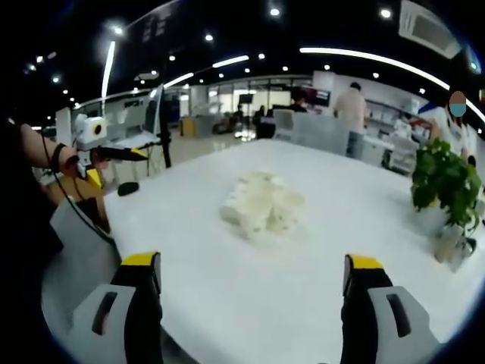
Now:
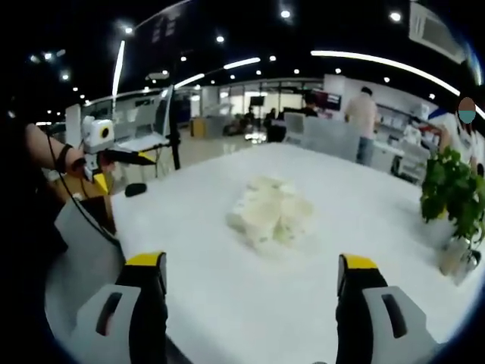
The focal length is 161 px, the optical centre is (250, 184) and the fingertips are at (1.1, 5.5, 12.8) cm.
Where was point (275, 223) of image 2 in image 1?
[268, 213]
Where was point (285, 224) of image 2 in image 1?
[277, 214]
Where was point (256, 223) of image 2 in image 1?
[249, 214]
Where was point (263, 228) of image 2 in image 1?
[256, 219]
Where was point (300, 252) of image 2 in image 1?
[293, 240]
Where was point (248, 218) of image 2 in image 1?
[242, 210]
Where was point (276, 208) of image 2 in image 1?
[268, 200]
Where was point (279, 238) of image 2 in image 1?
[272, 228]
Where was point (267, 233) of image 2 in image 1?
[260, 224]
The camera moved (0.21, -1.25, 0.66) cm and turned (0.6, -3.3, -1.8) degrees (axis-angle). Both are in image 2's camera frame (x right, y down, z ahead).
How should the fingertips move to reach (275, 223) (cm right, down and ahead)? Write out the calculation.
Same point in image 1: (268, 213)
Lens distortion: small
Without the rotation = (268, 213) rotated by (-0.6, 3.3, 1.8) degrees = (277, 216)
Shift in y = 216 - 223 = -7 px, too small to triangulate
Depth by eye: about 29.4 cm
Right of the camera: about 4.8 cm
Down from the camera: about 7.3 cm
Offset = (right, down, depth) - fingertips = (4.8, 7.3, 29.4) - (1.1, 5.5, 12.8) = (3.7, 1.8, 16.6) cm
Between the fingers? no
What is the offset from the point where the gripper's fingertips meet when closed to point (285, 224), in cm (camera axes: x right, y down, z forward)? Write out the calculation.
Same point in image 1: (277, 214)
Lens distortion: small
Without the rotation = (277, 214) rotated by (-0.6, 3.3, 1.8) degrees = (286, 217)
Shift in y = 217 - 224 = -7 px, too small to triangulate
Depth by eye: about 30.6 cm
Right of the camera: about 7.0 cm
Down from the camera: about 8.0 cm
Offset = (right, down, depth) - fingertips = (7.0, 8.0, 30.6) - (1.1, 5.5, 12.8) = (5.9, 2.5, 17.8) cm
Between the fingers? no
